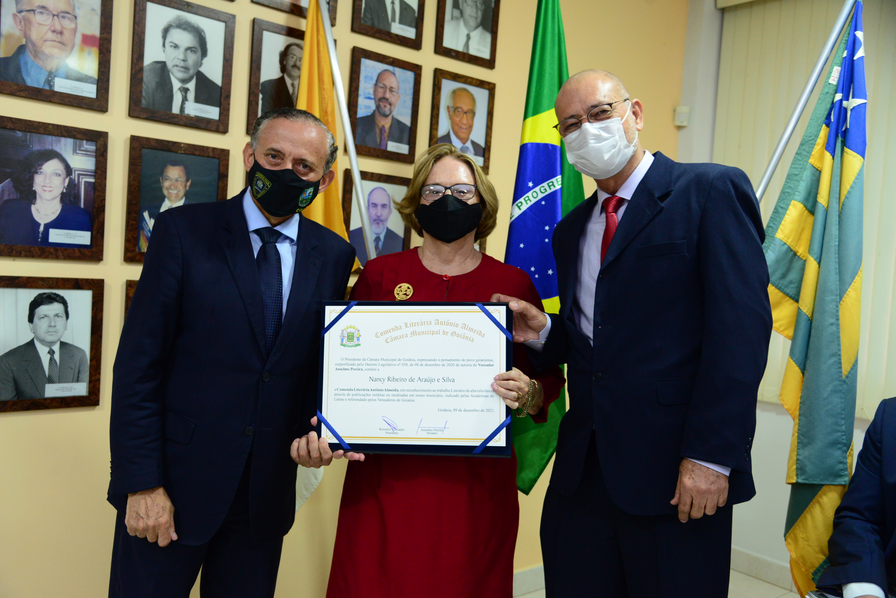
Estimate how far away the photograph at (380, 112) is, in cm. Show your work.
Opposite edges: (386, 55), (379, 157)
Actual size ~ 35.6 cm
Apparent size = sqrt((386 - 379)**2 + (157 - 55)**2) = 102 px
Focal length ~ 800 px
Depth = focal length * actual size / apparent size = 800 * 35.6 / 102 = 279.2 cm
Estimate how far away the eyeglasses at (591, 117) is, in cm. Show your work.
Opposite edges: (556, 129), (629, 98)
Actual size ~ 16.1 cm
Apparent size = sqrt((629 - 556)**2 + (129 - 98)**2) = 79 px
Depth = focal length * actual size / apparent size = 800 * 16.1 / 79 = 163.0 cm
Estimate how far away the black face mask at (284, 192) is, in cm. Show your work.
Opposite edges: (249, 184), (320, 184)
Actual size ~ 14.4 cm
Apparent size = 320 - 249 = 71 px
Depth = focal length * actual size / apparent size = 800 * 14.4 / 71 = 162.3 cm
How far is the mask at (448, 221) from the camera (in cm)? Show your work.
Opposite edges: (415, 213), (482, 213)
Actual size ~ 15.5 cm
Apparent size = 482 - 415 = 67 px
Depth = focal length * actual size / apparent size = 800 * 15.5 / 67 = 185.1 cm
